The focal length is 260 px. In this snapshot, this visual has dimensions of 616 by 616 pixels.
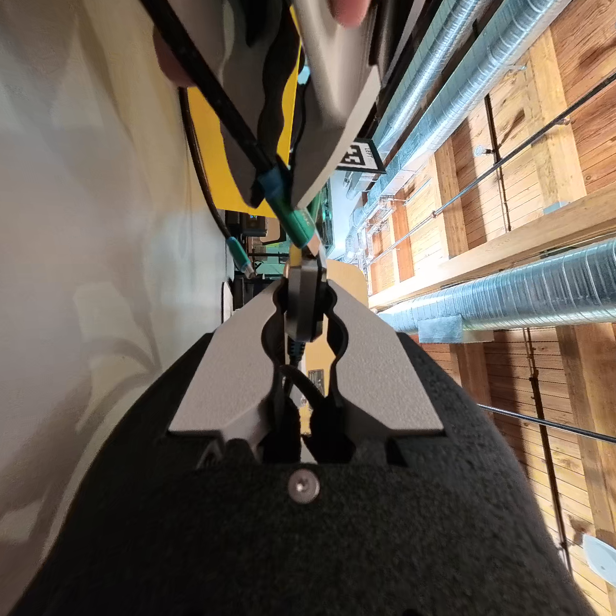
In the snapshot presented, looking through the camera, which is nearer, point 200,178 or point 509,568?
point 509,568

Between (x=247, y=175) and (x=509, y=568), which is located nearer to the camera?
(x=509, y=568)

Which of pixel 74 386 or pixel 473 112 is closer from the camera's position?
pixel 74 386

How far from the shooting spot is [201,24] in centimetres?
8.5

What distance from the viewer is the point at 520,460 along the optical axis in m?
2.824

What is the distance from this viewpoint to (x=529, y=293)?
181.9cm

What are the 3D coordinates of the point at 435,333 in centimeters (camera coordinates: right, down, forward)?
(137.3, 27.9, 278.9)

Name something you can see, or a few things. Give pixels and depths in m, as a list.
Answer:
- black HDMI switch (301,300): 0.118 m
- white table (83,200): 0.098 m
- yellow box (213,150): 0.301 m

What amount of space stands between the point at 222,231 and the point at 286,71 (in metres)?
0.354

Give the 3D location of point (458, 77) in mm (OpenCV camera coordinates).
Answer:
(1580, -2426, 2717)

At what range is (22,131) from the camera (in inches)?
2.89

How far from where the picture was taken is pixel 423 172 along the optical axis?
14.062 feet

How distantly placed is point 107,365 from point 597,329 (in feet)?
9.878

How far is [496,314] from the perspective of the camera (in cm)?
209.9

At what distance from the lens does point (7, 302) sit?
2.65 inches

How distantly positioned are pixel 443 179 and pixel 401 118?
1.110 metres

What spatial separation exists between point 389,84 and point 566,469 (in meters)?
5.850

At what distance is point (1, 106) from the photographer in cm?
6.7
